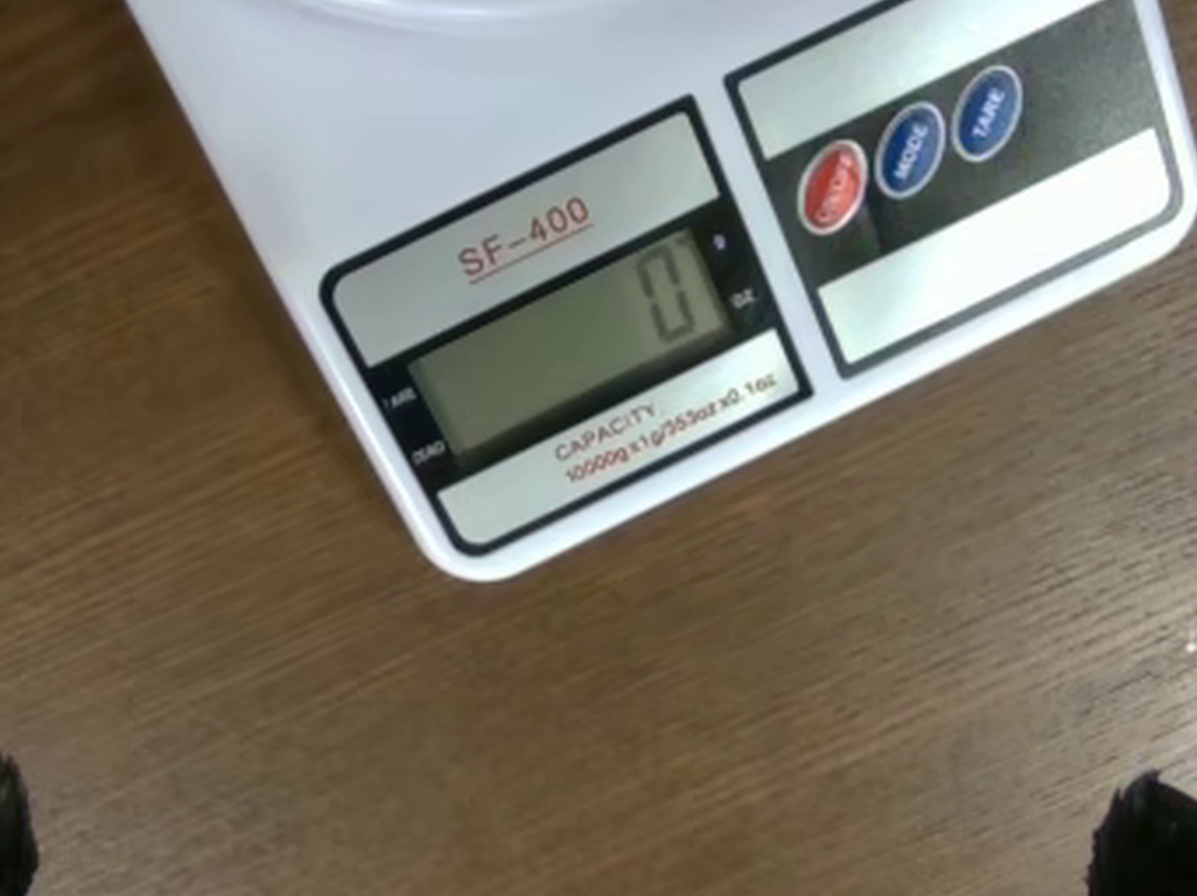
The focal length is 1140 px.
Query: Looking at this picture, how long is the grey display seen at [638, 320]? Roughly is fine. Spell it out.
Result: five centimetres
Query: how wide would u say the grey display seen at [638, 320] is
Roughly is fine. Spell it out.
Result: two centimetres
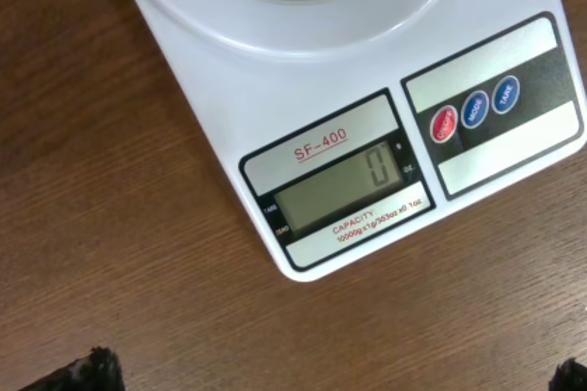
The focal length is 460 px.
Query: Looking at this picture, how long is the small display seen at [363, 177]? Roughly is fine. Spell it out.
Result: five centimetres
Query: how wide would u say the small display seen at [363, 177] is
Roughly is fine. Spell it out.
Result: two centimetres
